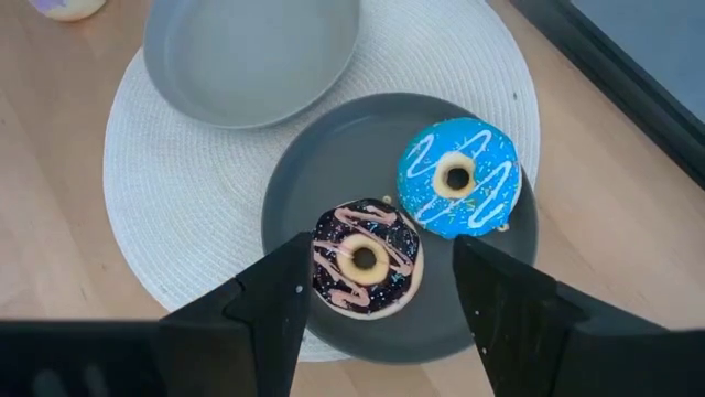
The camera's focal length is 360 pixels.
Prompt: Which is the closer of the blue donut seen at (484, 204) and the dark grey plate seen at (293, 210) to the gripper's fingertips?
A. the blue donut
B. the dark grey plate
Response: A

Prompt: Judging by the photo, is the brown sprinkled donut seen at (335, 270) more to the left or more to the right than the blue donut seen at (484, 204)?
A. left
B. right
Response: A

Prompt: Which vertical direction, in this photo, should the gripper move to close the distance between itself and the brown sprinkled donut seen at (335, 270)?
A. up
B. down
Response: B

